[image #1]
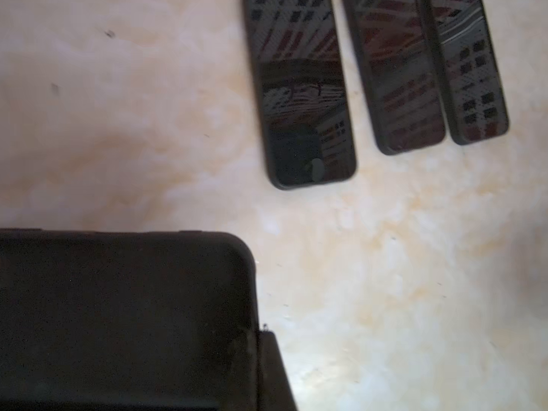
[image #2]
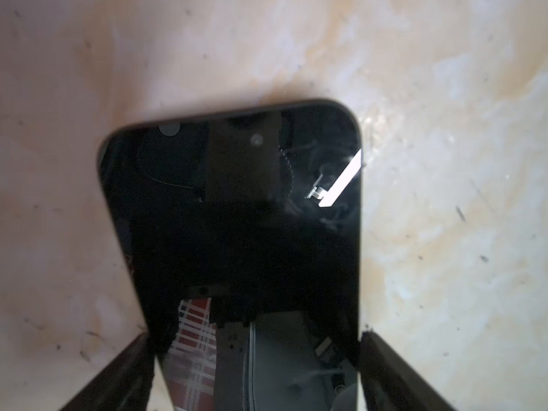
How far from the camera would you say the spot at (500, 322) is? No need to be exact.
I'd estimate 0.11 metres.
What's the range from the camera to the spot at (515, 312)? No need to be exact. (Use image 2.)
0.11 metres or so.
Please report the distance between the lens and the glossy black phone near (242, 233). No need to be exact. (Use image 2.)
0.08 metres from the camera.
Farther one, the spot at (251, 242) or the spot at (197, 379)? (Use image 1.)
Probably the spot at (251, 242).
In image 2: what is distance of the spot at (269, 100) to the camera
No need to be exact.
Estimated at 0.07 metres.
